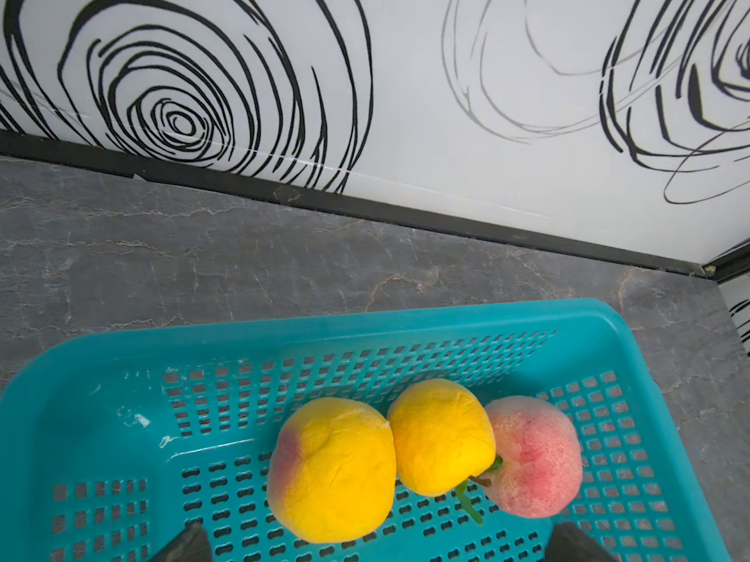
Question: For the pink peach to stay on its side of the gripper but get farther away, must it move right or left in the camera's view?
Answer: right

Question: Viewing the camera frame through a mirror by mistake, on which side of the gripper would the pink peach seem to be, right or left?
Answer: left

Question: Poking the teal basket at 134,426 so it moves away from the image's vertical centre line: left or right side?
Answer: right

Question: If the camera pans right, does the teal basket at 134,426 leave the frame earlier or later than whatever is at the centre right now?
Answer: earlier

